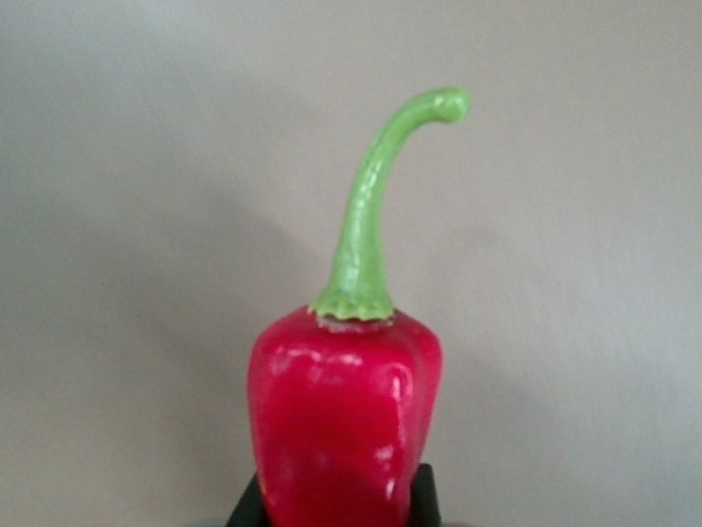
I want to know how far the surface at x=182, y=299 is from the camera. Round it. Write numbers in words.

Twenty-three centimetres

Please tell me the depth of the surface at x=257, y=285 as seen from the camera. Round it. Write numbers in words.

Twenty-three centimetres

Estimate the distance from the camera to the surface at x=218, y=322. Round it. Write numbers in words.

Twenty-three centimetres

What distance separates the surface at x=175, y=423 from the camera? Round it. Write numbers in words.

Twenty-three centimetres

